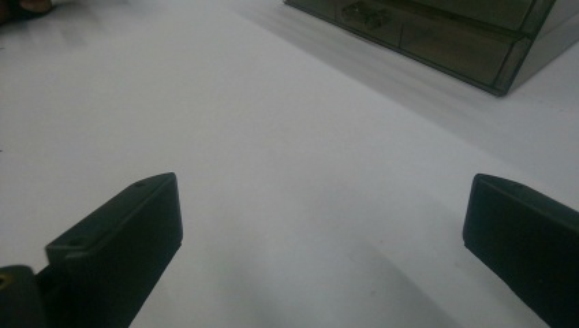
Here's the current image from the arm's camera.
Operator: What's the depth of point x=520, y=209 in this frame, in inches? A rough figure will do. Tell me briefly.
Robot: In camera coordinates, point x=520, y=209 has a depth of 3 in.
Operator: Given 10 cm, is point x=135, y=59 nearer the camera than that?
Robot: nope
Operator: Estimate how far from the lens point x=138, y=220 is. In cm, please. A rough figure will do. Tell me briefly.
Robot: Point x=138, y=220 lies at roughly 6 cm from the camera.
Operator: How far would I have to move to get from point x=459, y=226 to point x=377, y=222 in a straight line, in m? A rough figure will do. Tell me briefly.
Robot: Between point x=459, y=226 and point x=377, y=222, the distance is 0.03 m.
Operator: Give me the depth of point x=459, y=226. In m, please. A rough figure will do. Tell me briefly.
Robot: Measured from the camera, point x=459, y=226 is 0.13 m away.
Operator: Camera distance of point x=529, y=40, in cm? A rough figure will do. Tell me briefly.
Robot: Point x=529, y=40 appears at a camera distance of 15 cm.
